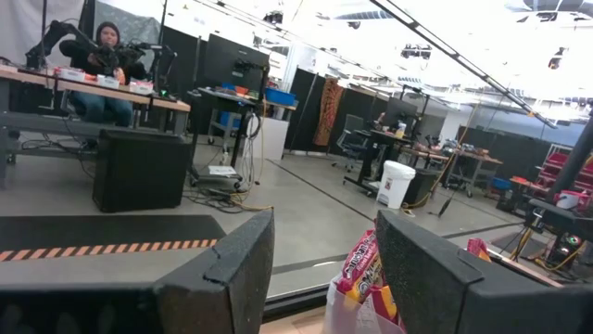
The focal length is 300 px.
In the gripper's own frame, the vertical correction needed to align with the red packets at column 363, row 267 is 178 millimeters down.
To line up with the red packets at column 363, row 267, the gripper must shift right.
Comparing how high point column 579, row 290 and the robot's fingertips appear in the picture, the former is lower.
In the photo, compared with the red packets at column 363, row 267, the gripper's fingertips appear higher.
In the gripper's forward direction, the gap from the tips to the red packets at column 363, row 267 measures 203 millimeters.
